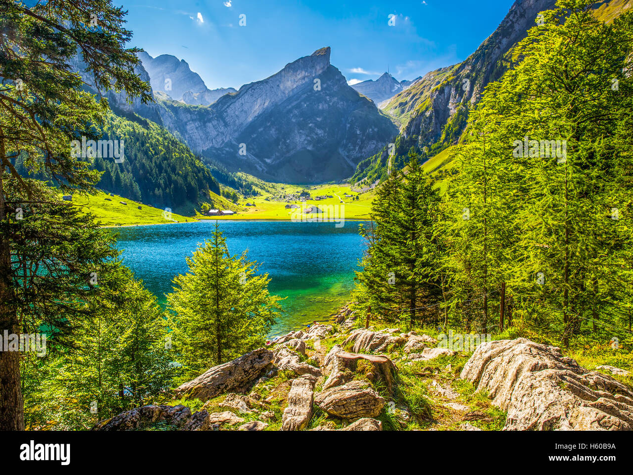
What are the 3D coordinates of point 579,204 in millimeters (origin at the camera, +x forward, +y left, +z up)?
(11045, -10843, 1353)

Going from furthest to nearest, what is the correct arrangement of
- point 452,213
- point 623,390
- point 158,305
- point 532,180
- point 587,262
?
point 158,305 > point 452,213 > point 532,180 > point 587,262 > point 623,390

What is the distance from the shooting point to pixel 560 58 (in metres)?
12.2

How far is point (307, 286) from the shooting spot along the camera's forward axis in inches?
2083

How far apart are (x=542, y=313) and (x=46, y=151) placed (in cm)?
2221

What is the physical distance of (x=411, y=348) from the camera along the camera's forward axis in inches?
548

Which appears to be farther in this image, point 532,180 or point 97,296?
point 532,180

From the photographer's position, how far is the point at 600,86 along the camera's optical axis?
12290 mm

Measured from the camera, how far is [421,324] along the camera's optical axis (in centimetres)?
2116

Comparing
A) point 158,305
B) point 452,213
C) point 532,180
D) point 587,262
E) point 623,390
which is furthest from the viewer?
point 158,305

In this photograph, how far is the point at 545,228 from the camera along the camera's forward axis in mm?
11618

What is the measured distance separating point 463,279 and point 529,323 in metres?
4.20

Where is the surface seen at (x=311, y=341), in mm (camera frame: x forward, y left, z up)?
(22354, 454, -8676)

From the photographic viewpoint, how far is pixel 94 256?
835cm

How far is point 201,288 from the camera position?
1670cm

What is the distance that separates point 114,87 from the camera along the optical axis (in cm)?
975

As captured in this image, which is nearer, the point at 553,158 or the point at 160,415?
the point at 160,415

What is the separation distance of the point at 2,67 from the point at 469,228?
18.7 meters

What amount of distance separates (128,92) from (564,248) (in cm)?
1818

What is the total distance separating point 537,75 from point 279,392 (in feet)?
61.8

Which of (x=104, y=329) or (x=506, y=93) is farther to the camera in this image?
(x=506, y=93)

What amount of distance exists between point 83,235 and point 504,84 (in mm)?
24954

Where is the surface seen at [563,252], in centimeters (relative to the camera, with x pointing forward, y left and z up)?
(1150, -1060, -66)
